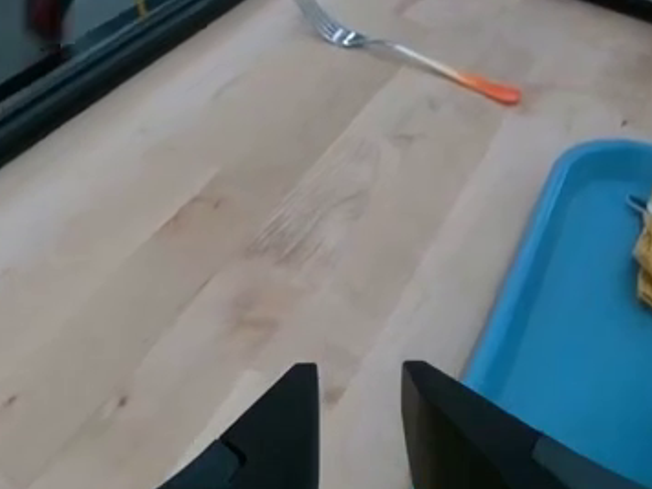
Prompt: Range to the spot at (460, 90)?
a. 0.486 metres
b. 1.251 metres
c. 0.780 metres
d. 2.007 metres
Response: a. 0.486 metres

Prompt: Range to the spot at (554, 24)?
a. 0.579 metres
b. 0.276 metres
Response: a. 0.579 metres

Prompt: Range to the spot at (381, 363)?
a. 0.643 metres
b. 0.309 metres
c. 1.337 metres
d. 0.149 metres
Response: b. 0.309 metres

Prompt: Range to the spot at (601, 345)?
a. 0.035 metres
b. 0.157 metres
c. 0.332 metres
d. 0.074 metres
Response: c. 0.332 metres

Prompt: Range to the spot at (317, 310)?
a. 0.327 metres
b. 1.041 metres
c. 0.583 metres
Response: a. 0.327 metres

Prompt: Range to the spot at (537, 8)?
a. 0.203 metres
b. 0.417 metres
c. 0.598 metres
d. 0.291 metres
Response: c. 0.598 metres

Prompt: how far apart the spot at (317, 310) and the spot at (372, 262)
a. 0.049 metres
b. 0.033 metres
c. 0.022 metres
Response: a. 0.049 metres

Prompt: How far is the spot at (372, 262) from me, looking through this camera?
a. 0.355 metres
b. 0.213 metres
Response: a. 0.355 metres

